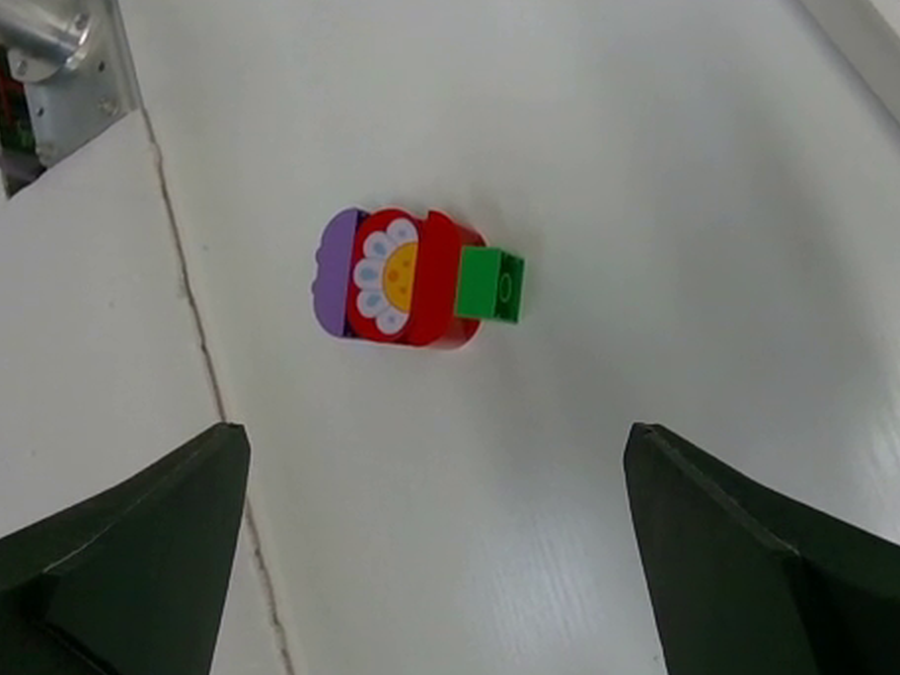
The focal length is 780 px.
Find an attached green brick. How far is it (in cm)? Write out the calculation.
Pixel: (488, 287)
Edges: (486, 318), (494, 249)
Apparent span = √((494 - 486)² + (318 - 249)²) = 69 px
Physical span ≈ 3.0 cm
Depth = focal length · physical span / apparent span = 780 · 3.0 / 69 = 33.9 cm
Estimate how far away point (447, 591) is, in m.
0.371
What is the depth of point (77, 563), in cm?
8.2
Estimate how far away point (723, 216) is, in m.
0.328
